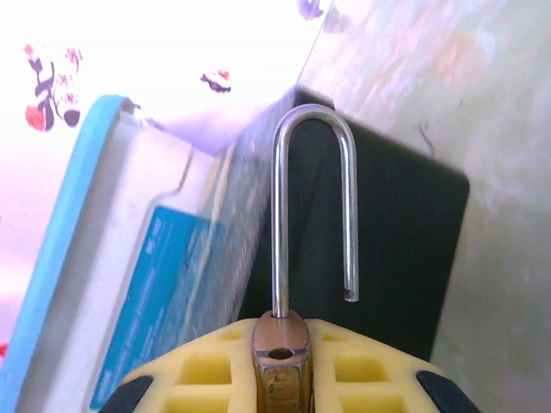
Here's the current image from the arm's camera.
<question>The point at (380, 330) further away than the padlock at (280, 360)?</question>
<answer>yes</answer>
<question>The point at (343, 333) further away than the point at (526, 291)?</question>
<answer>no</answer>
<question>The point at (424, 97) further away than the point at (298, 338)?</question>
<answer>yes</answer>
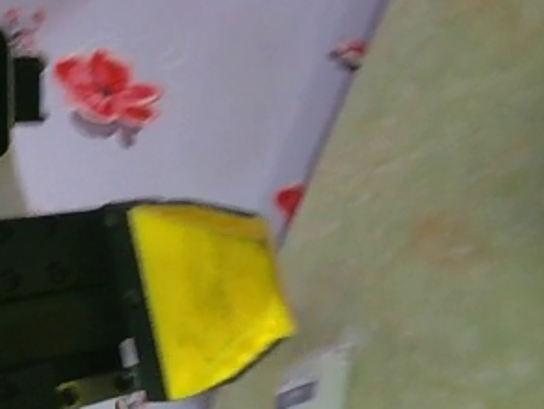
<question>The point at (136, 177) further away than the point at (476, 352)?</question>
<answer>yes</answer>
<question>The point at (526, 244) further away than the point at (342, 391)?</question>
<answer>no</answer>
